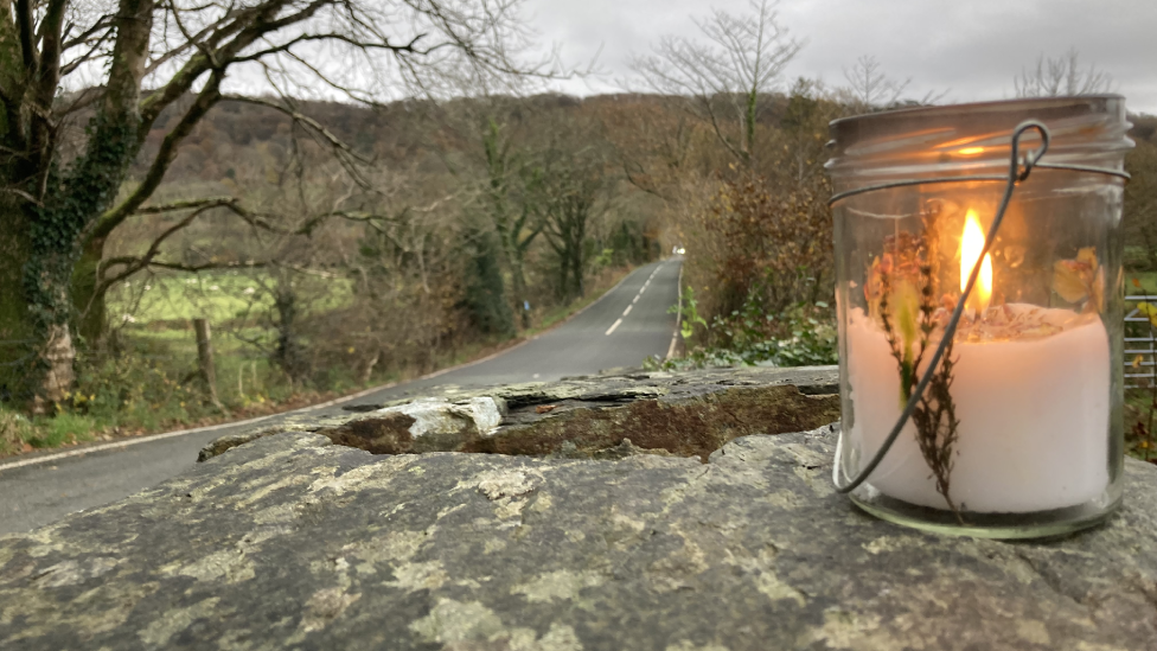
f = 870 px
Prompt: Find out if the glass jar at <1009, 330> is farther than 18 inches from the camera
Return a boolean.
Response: false

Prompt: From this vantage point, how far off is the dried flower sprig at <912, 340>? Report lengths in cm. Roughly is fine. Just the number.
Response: 25

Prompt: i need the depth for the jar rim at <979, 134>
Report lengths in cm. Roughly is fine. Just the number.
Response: 25

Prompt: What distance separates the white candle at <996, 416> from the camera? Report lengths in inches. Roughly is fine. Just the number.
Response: 10

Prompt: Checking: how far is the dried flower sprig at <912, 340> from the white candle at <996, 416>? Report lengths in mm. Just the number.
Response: 30

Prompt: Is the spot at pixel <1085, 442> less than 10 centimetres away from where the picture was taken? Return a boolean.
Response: false

